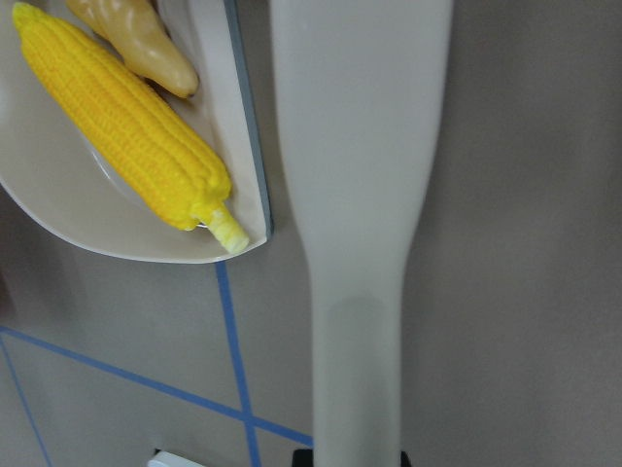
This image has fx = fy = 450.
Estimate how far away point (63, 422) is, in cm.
55.4
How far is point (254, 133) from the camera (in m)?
0.26
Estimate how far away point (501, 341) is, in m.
0.23
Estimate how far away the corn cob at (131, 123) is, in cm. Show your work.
True size ≈ 4.6 cm
Edge pixels: (101, 153), (159, 97)
Size in the image = √((159 - 101)² + (153 - 97)²) = 81 px
Distance = focal length · true size / size in the image = 450 · 4.6 / 81 = 25.6 cm
